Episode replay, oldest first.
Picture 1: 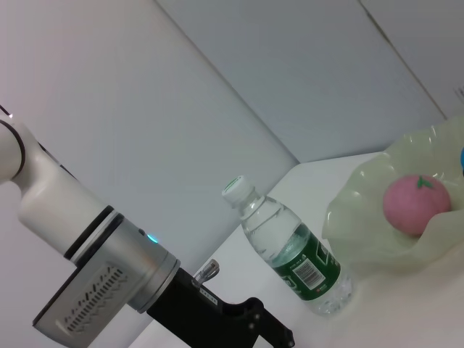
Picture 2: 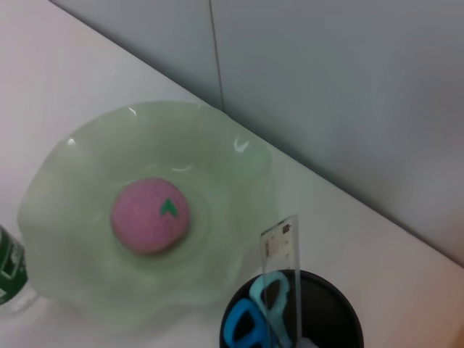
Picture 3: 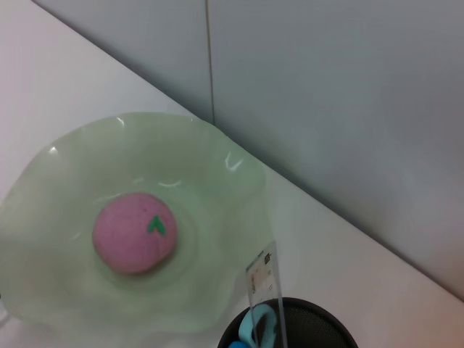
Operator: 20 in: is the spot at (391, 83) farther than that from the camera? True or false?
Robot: False
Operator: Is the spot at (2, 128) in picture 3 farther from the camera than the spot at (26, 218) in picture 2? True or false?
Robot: True
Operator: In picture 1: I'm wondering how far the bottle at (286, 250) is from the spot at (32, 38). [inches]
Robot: Approximately 25.3 in
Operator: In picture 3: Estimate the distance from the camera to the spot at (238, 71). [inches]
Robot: Approximately 16.0 in
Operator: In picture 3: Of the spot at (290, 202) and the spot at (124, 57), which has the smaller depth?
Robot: The spot at (290, 202)
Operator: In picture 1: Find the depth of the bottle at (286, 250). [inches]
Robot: Approximately 17.9 in
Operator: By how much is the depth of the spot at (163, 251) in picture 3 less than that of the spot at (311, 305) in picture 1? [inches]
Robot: 5.1 in
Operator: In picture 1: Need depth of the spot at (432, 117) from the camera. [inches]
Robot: Approximately 23.5 in
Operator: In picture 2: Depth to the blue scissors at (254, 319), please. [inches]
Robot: Approximately 10.4 in
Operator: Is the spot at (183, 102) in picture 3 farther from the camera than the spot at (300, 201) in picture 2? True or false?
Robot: True
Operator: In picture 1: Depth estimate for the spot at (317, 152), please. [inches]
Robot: Approximately 34.4 in
